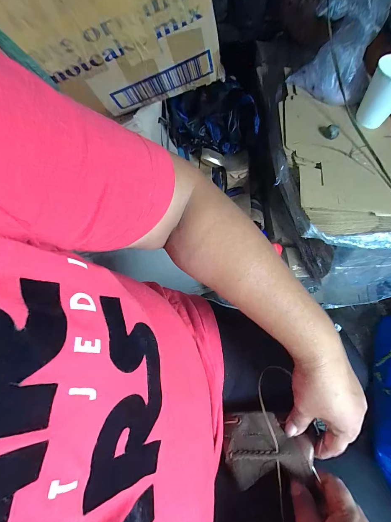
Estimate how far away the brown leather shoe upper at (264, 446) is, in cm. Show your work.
Edge pixels: (224, 450), (314, 450)
True span ~ 10.2 cm
Span in the image = 314 - 224 = 90 px
Focal length ~ 250 px
Distance = focal length * true span / span in the image = 250 * 10.2 / 90 = 28.3 cm
